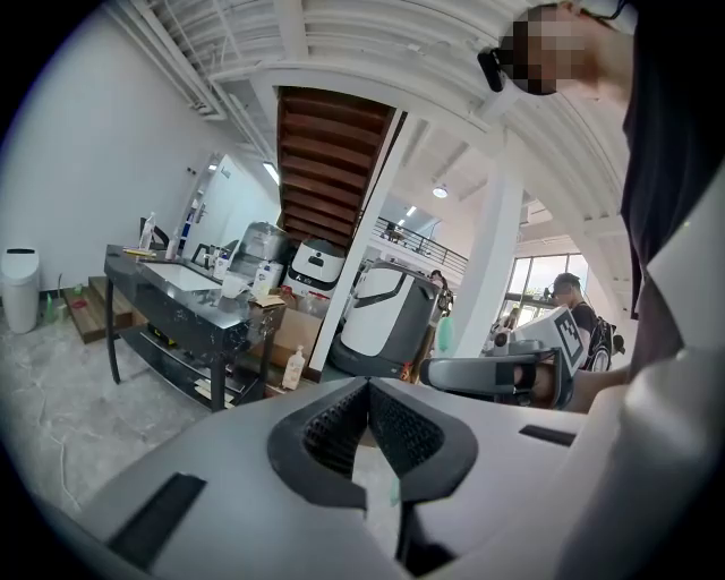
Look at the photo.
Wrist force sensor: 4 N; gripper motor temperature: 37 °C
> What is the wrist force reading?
4 N
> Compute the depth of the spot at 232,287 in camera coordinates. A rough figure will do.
about 0.6 meters
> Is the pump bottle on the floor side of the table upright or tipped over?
Upright
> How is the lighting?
The room is brightly lit, with daylight from the windows and some ceiling lights on.
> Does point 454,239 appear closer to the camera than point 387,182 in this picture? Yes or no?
no
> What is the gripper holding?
The gripper doesn't appear to be holding anything.
